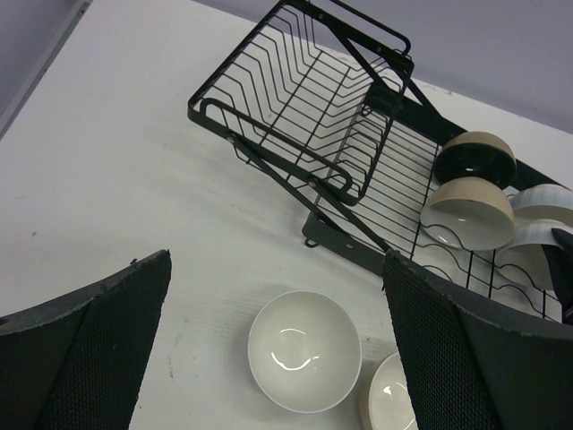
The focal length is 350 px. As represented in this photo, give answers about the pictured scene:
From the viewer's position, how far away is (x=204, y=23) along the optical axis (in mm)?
590

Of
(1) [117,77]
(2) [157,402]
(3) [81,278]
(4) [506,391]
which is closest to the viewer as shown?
(4) [506,391]

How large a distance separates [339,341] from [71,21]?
1.978 ft

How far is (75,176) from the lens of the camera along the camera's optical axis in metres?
0.42

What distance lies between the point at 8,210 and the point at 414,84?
550 mm

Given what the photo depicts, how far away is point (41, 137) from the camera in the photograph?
16.91 inches

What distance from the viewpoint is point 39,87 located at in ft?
1.51

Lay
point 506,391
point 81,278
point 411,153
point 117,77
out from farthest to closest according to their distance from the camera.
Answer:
point 411,153 > point 117,77 > point 81,278 > point 506,391

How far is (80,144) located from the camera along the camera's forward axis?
1.441 feet

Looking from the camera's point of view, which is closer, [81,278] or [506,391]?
[506,391]

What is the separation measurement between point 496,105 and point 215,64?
1.948 feet

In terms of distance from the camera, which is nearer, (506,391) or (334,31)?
(506,391)

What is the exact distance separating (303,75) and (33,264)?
45.6cm

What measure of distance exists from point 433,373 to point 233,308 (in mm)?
330

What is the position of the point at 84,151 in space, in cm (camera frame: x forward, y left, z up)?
(43.7, 26.2, 8.3)

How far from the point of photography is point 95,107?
1.532ft

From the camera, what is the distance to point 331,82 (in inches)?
23.62

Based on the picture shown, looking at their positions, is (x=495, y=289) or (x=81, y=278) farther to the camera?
(x=495, y=289)

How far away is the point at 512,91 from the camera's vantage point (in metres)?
0.71

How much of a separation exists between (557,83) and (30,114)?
900 mm

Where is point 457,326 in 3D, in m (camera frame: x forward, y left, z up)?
(0.085, -0.040, -0.026)

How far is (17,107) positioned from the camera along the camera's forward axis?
441mm

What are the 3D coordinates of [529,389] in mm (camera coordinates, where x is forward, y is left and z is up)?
(62, -43, -31)
